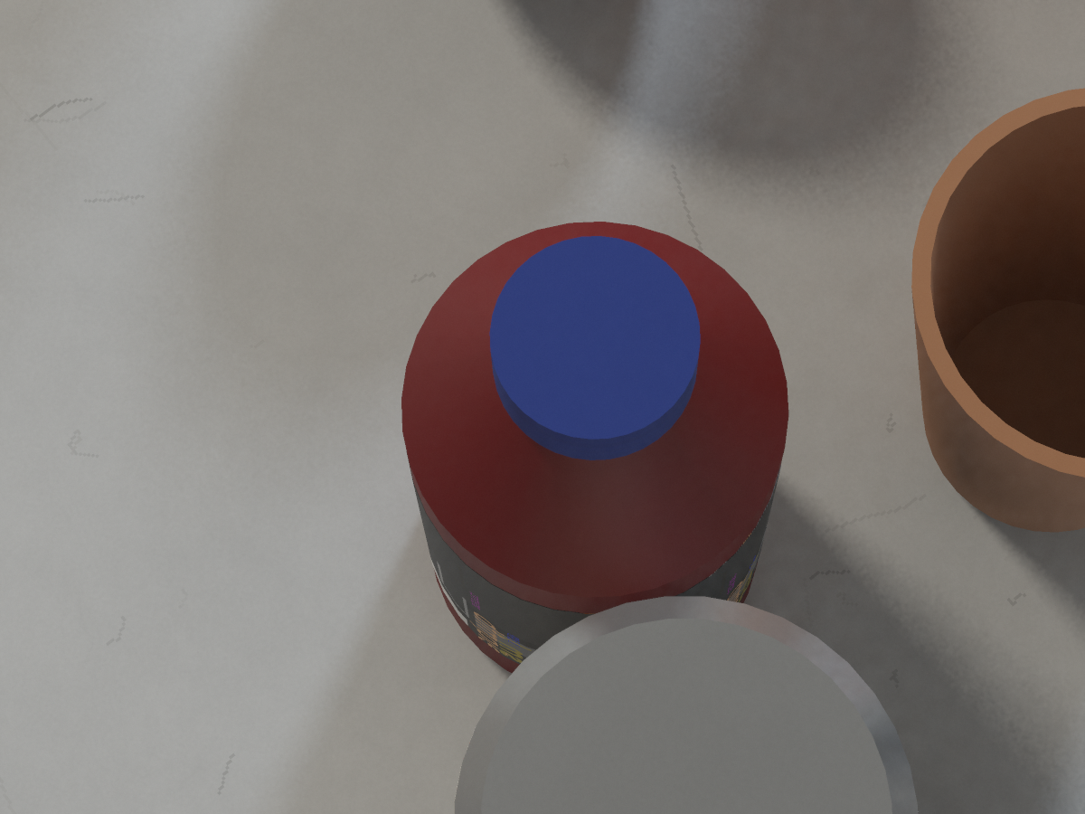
> I want to know how far the spot at pixel (783, 506) is from the camera. I need it in millimetres.
Close to 606 mm.
> Estimate the true distance between the spot at pixel (818, 604) and the bottle located at (590, 431). I need it in millimetres.
Estimated: 140 mm.
> What distance is the bottle located at (590, 431) from the camera at in millimetres?
Roughly 472 mm from the viewpoint.
> Check whether the distance from the camera to the spot at pixel (1038, 505) is below 200 mm.
no
> depth from camera for the spot at pixel (818, 604)
I need it in millimetres.
Looks like 601 mm.
> From the camera, how far is the spot at pixel (496, 537) in millimetres?
505 mm or so.
> I'm checking: the spot at pixel (967, 459) further than 900 mm from the camera?
no
> Quick one: depth of the spot at pixel (786, 80) in millimetres?
Roughly 626 mm.
